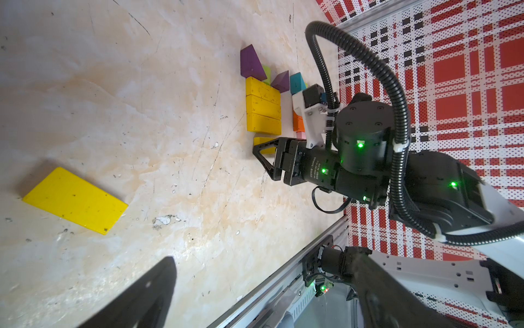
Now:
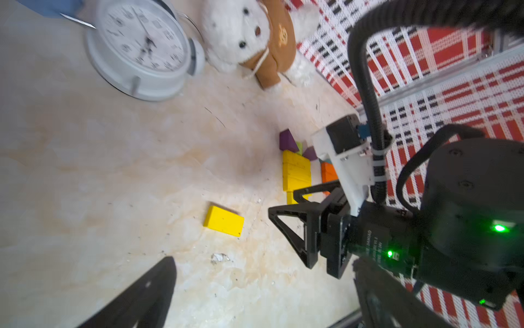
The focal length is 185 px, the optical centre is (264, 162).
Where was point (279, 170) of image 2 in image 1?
[242, 105]
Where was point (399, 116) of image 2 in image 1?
[380, 40]
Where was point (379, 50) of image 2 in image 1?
out of view
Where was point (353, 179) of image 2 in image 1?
moved
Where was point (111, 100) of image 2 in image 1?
out of view
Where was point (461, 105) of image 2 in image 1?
[446, 27]
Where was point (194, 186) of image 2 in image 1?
[105, 131]
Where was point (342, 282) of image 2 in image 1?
[307, 216]
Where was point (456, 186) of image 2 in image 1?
moved
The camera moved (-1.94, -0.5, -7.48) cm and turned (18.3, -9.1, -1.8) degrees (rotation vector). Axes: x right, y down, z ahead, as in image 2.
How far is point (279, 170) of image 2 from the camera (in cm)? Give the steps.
Match in image 1: (242, 105)
Lens distortion: small
Corrected for the turn = (242, 105) rotated by (-18.3, 9.1, 1.8) degrees = (273, 166)
Disparity in x = 273 - 279 = -6 px, too small to triangulate
Depth: about 41.4 cm
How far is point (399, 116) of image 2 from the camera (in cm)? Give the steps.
Match in image 1: (380, 40)
Lens distortion: small, but non-square pixels can throw off triangulation
Depth: about 79.4 cm
